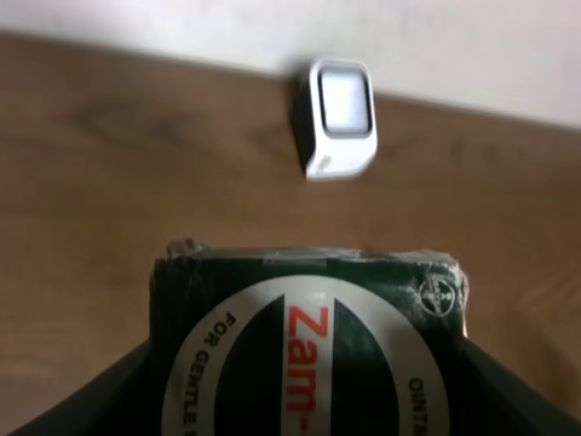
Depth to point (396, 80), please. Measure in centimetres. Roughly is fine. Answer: 57 cm
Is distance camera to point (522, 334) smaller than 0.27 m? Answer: no
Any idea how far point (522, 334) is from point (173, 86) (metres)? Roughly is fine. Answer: 0.58 m
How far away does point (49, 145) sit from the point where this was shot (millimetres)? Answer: 398 mm
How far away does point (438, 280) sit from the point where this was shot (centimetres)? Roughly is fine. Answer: 8 cm
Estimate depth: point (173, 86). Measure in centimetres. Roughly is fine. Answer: 48 cm
